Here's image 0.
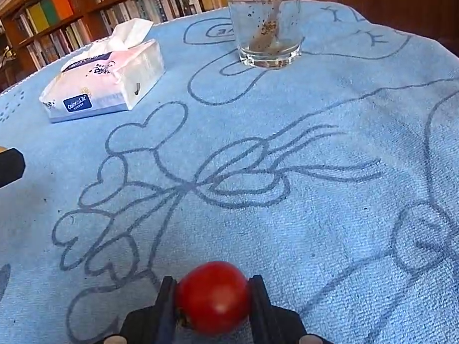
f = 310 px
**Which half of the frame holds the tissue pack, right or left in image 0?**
left

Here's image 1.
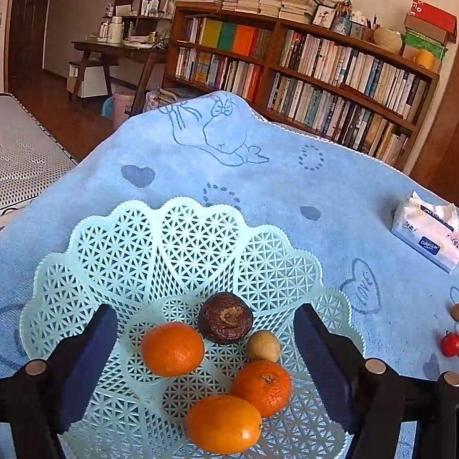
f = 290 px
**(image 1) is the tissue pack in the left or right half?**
right

